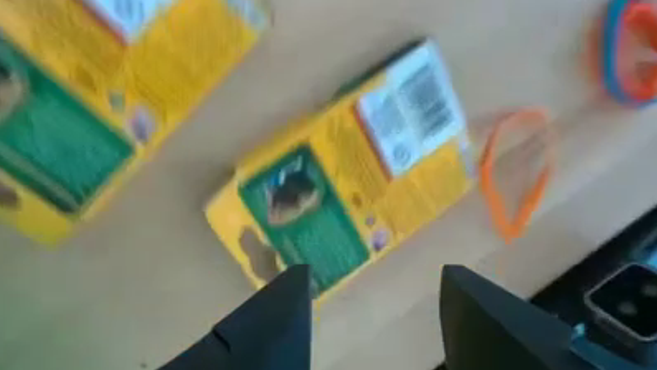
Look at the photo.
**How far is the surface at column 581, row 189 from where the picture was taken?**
29.3 centimetres.

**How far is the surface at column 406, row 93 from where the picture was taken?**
21.9 centimetres.

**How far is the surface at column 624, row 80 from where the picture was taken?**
28.0 centimetres.

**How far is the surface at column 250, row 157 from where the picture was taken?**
20.7 centimetres.

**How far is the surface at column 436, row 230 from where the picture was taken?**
26.0 centimetres.

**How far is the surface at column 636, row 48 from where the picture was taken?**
27.7 centimetres.

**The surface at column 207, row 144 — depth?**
20.2 centimetres.

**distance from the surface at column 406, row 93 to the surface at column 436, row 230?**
7.5 centimetres.

